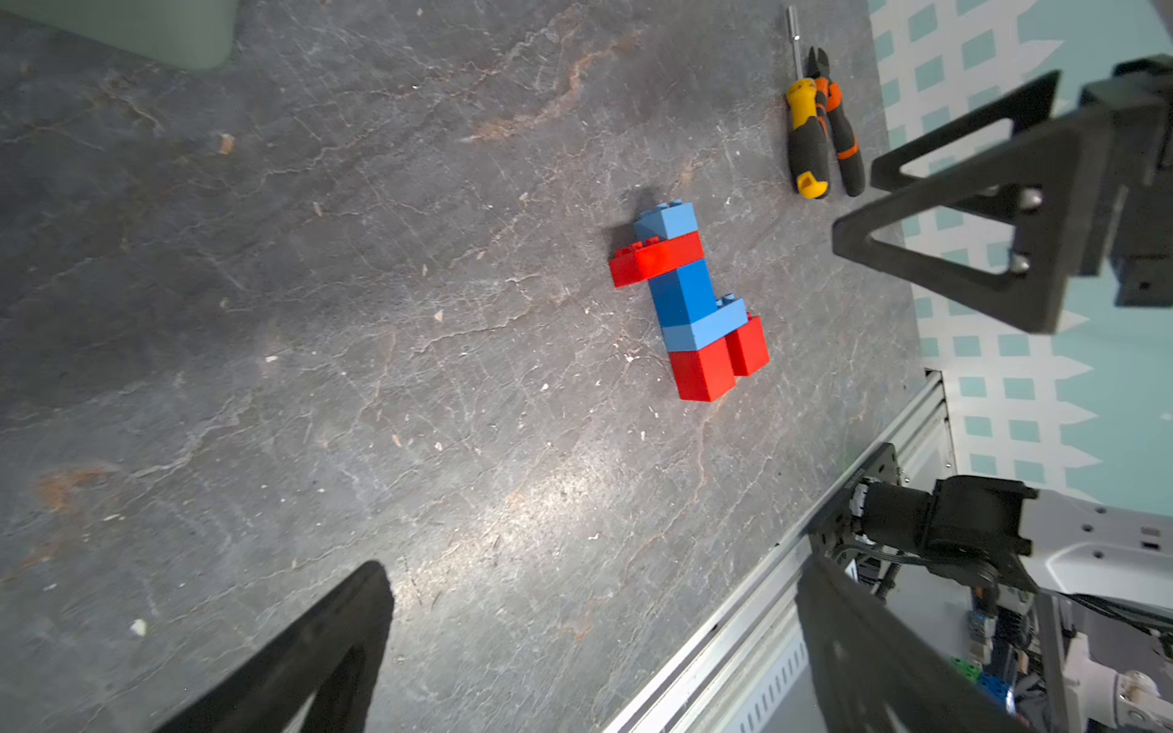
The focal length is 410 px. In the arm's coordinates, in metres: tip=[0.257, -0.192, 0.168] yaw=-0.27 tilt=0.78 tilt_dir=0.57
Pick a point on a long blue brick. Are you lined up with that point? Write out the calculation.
Long blue brick: pixel (690, 337)
Spot straight below the gripper: (434, 475)
Offset right in the picture ≈ 0.171 m
Offset up in the picture ≈ 0.079 m
Picture right, in the arm's axes = (cos(yaw), sin(yaw)) = (cos(-0.27), sin(-0.27)) = (0.964, -0.267)
Picture up, in the arm's axes = (-sin(yaw), cos(yaw)) = (0.267, 0.964)
Move = offset right * picture right + offset up * picture up = 0.171 * (0.964, -0.267) + 0.079 * (0.267, 0.964) = (0.186, 0.030) m
Goal = tip + move = (0.257, -0.192) + (0.186, 0.030) = (0.443, -0.162) m
Distance to move = sqrt(0.186^2 + 0.030^2) = 0.188 m
Lined up (within 0.02 m)? 0.188 >= 0.02, so no
